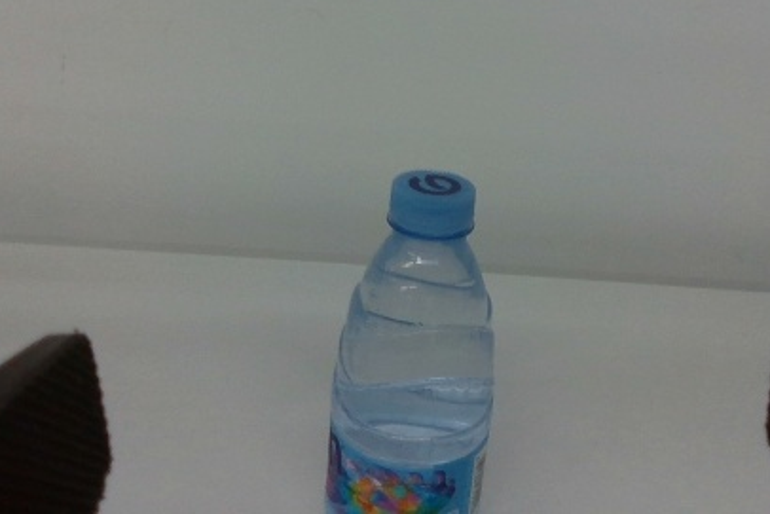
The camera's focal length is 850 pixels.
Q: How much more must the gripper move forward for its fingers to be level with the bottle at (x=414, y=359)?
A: 20.2 centimeters.
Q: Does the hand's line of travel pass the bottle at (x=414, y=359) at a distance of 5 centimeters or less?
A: No.
